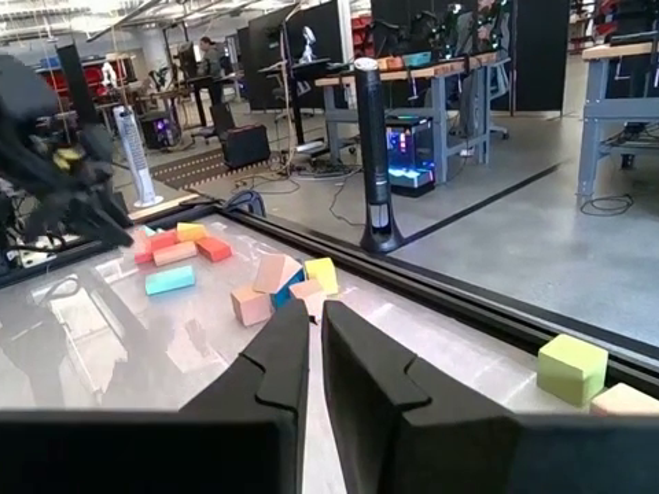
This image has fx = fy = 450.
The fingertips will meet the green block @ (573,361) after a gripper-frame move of nineteen centimetres right, twelve centimetres down and fifteen centimetres forward.
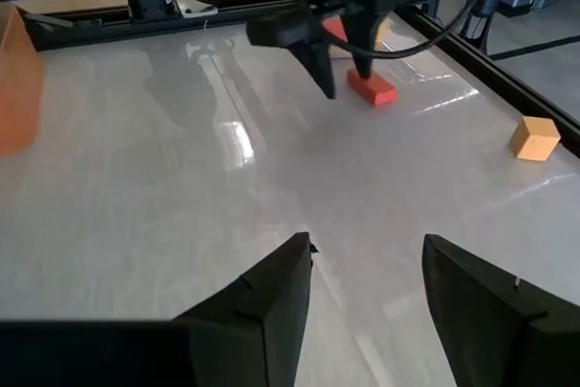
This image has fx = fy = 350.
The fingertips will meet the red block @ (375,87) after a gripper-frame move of four centimetres right, three centimetres up and thirty-three centimetres forward.
